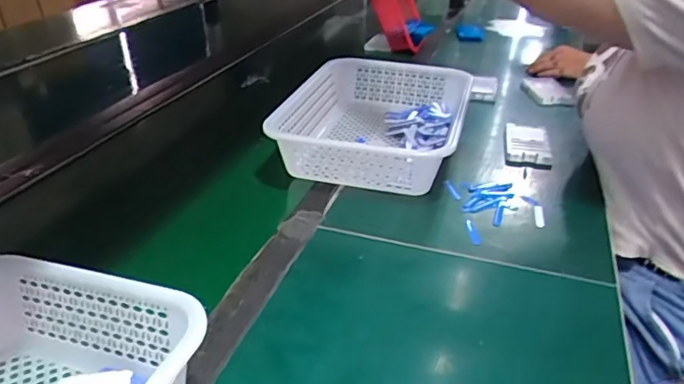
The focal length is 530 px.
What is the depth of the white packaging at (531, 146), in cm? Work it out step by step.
Opposite edges: (504, 149), (551, 149)
Physical span ≈ 7.8 cm
Apparent span = 551 − 504 = 47 px
Depth = focal length × physical span ÷ apparent span = 530 × 7.8 ÷ 47 = 88.0 cm
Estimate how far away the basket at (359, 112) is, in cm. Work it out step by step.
Opposite edges: (266, 118), (457, 146)
Physical span ≈ 32.0 cm
Apparent span = √((457 − 266)² + (146 − 118)²) = 193 px
Depth = focal length × physical span ÷ apparent span = 530 × 32.0 ÷ 193 = 87.9 cm
